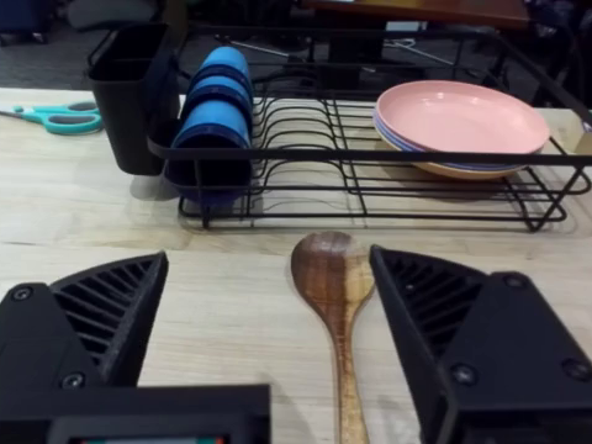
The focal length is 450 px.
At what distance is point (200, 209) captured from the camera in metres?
0.42

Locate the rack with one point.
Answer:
[358,147]

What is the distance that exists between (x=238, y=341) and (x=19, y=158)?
357mm

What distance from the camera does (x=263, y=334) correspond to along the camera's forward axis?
34.0 cm

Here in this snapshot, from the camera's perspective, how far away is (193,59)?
9.720 feet

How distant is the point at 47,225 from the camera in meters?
0.41

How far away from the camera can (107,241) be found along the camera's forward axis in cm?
40.4

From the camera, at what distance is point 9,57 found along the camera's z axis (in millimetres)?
2898

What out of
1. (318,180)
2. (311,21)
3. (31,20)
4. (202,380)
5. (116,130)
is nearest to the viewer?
(202,380)

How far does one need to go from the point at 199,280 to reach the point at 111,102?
0.552 feet

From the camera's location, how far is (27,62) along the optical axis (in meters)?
2.84

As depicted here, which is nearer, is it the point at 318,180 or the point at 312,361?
the point at 312,361

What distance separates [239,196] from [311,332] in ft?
0.46

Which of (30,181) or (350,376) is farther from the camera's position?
(30,181)

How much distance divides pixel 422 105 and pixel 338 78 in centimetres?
115.0

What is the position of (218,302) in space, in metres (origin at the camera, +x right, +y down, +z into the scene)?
(-0.062, 0.065, 0.359)

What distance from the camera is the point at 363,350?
0.34 metres

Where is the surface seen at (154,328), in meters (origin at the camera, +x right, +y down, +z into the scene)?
(-0.107, 0.081, 0.336)
